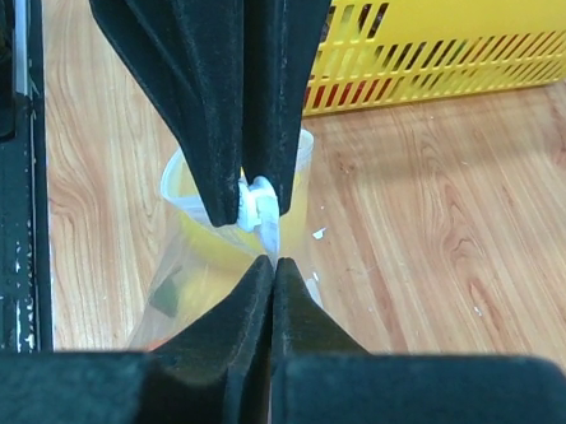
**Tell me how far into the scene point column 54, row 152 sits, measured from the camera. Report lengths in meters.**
about 0.445m

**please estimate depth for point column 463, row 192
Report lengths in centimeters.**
about 50.7cm

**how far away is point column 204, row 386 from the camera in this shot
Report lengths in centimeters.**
about 4.3cm

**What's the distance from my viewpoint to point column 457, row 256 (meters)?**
about 0.468m

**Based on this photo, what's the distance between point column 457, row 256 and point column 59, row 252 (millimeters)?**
about 352mm

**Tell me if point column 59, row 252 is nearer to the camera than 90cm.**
yes

